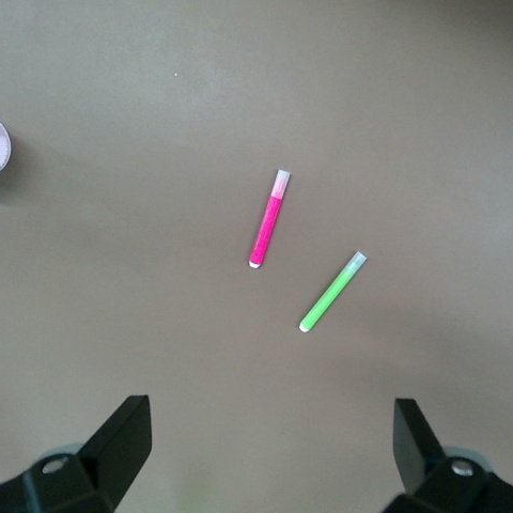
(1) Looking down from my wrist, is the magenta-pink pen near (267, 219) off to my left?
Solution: yes
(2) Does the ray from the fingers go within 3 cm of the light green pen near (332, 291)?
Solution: no
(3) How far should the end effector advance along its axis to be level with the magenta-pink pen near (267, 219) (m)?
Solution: Roughly 0.39 m ahead of the tips.
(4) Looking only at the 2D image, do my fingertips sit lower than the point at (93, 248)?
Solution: Yes.
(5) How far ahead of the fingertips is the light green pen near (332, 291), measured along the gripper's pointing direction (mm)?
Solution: 388 mm from the fingertips.
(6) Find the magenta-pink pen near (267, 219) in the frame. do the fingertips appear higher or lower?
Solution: In the frame, the fingertips appear lower than the magenta-pink pen near (267, 219).
